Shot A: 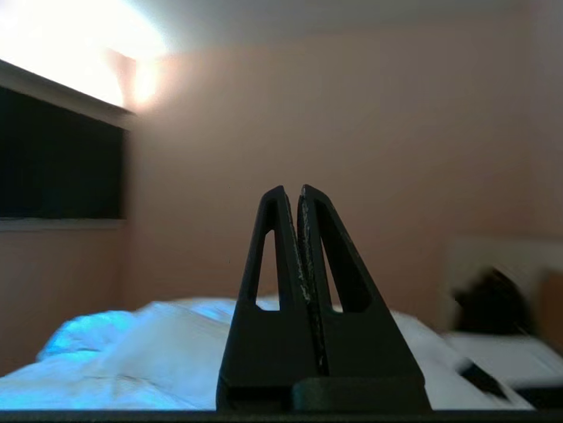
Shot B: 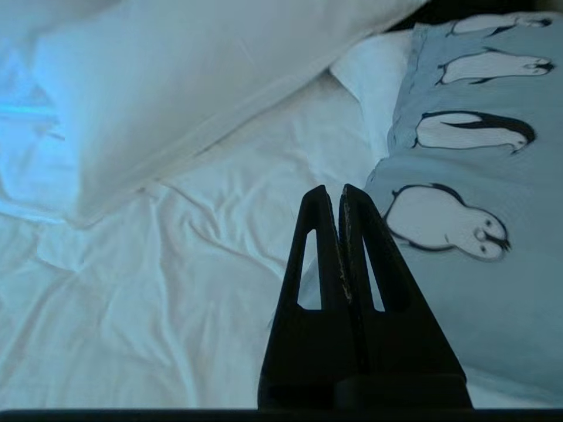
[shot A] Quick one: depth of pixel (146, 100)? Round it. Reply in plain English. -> Somewhere near 301 centimetres.
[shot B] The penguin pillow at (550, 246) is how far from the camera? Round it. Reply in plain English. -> The penguin pillow at (550, 246) sits about 28 centimetres away.
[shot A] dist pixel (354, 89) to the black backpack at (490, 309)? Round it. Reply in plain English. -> My estimate is 158 centimetres.
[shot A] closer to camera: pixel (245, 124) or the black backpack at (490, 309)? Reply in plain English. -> The black backpack at (490, 309), it seems.
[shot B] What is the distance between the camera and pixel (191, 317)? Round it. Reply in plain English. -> That's 54 centimetres.
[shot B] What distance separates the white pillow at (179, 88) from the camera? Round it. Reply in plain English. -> Roughly 65 centimetres.
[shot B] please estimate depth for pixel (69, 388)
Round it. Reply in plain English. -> I'd estimate 50 centimetres.
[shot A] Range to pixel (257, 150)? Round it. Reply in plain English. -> Estimated at 277 centimetres.
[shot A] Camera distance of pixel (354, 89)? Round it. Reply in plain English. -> Roughly 257 centimetres from the viewpoint.
